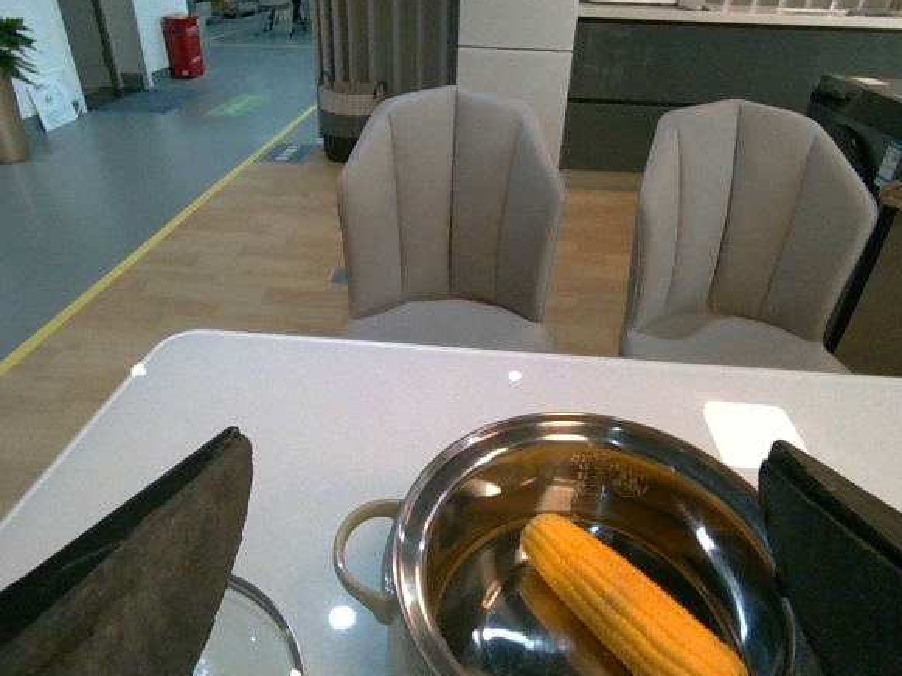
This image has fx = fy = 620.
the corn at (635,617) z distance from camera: 14.8 in.
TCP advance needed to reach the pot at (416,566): 6.3 in.
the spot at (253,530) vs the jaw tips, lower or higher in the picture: Lower.
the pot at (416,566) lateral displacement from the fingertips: Left 1.0 in.
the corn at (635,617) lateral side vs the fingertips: Right.
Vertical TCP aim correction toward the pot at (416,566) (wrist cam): Down.
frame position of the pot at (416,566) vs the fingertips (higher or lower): Lower.
